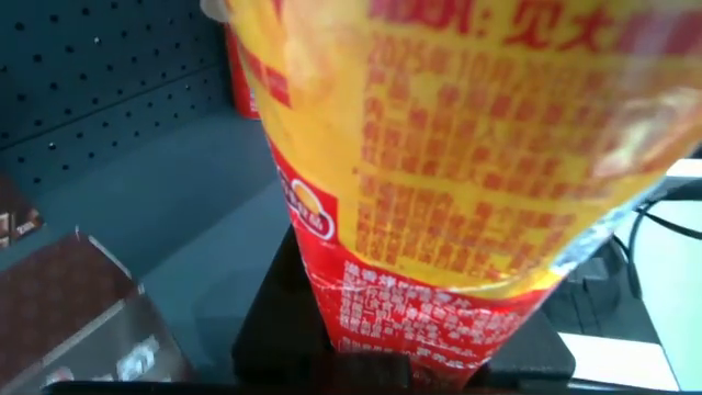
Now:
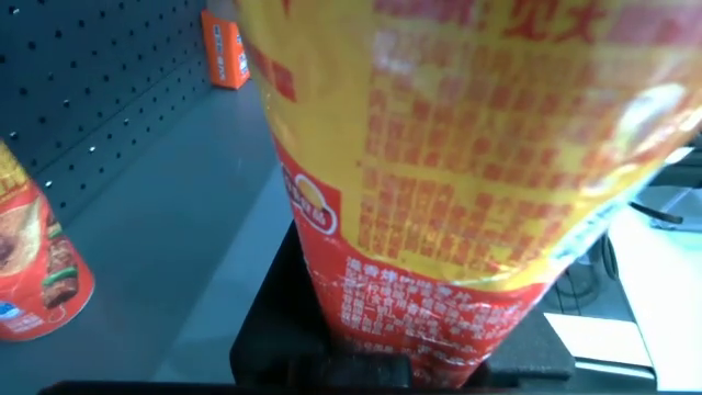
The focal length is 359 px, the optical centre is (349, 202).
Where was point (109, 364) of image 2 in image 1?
[253, 171]
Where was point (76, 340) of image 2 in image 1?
[236, 153]
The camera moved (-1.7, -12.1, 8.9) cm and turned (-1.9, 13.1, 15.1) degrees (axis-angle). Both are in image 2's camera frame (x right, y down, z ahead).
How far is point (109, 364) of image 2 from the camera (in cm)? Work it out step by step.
In image 1: (253, 171)
Lens distortion: small
With the camera's turn undone = (253, 171) rotated by (1.9, -13.1, -15.1) degrees = (151, 196)
Disparity in y = 196 - 364 = -168 px
Pixels from centre = 196 - 202 = -6 px
Depth = (focal length * move down - pixels from centre * move ahead) / disparity = (359 * (-12.1) - (-6) * 8.9) / (-168) = (-4343.9 - (-53.4)) / (-168) = -4290.5 / (-168) = 25.5 cm
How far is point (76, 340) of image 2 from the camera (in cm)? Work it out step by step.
In image 1: (236, 153)
Lens distortion: small
With the camera's turn undone = (236, 153) rotated by (1.9, -13.1, -15.1) degrees = (125, 181)
Disparity in y = 181 - 340 = -159 px
Pixels from centre = 181 - 202 = -21 px
Depth = (focal length * move down - pixels from centre * move ahead) / disparity = (359 * (-12.1) - (-21) * 8.9) / (-159) = (-4343.9 - (-186.9)) / (-159) = -4157 / (-159) = 26.1 cm
